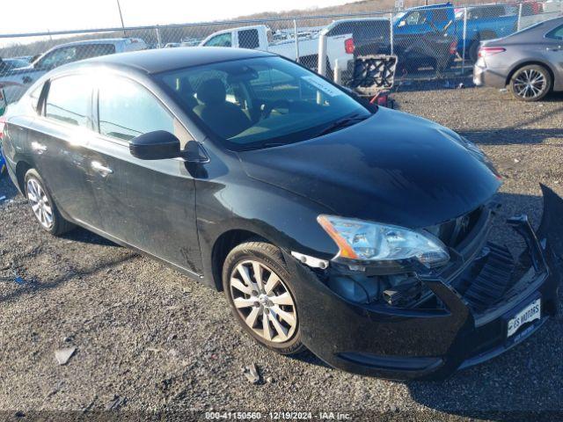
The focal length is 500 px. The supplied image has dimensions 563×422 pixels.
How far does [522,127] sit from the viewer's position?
25.5 ft

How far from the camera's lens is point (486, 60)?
9.70 metres

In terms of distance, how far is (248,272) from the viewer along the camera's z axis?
3.04 metres

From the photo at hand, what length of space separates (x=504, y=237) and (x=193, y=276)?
8.52ft

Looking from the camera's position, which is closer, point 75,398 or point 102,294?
point 75,398

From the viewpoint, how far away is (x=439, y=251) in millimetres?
2568

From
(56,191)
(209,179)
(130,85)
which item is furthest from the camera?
(56,191)

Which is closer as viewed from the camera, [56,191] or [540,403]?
[540,403]

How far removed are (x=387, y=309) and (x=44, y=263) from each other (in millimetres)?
3520

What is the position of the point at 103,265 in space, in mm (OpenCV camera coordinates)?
(-1600, 486, 4527)

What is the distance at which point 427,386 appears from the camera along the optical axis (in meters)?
2.79

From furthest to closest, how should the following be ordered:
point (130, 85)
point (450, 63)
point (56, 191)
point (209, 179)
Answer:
point (450, 63)
point (56, 191)
point (130, 85)
point (209, 179)

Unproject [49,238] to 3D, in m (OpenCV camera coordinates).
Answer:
(-2.41, 0.29, 5.25)

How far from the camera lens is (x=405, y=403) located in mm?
2684

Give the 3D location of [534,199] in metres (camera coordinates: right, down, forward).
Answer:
(2.52, -0.12, 5.02)

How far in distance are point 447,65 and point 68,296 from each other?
12.7 metres

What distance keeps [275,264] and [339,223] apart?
0.46 metres

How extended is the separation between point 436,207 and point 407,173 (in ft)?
1.03

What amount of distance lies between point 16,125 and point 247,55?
8.12 feet

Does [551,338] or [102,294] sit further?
[102,294]

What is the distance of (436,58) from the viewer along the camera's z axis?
45.5 ft

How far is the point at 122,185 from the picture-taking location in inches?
145

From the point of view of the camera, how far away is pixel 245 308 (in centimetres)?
319
